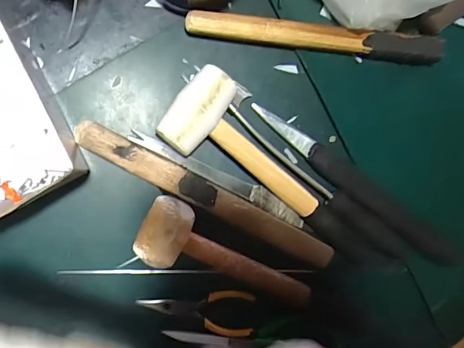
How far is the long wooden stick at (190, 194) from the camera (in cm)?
38.9
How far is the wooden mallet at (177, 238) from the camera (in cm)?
38.0
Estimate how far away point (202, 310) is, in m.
0.39
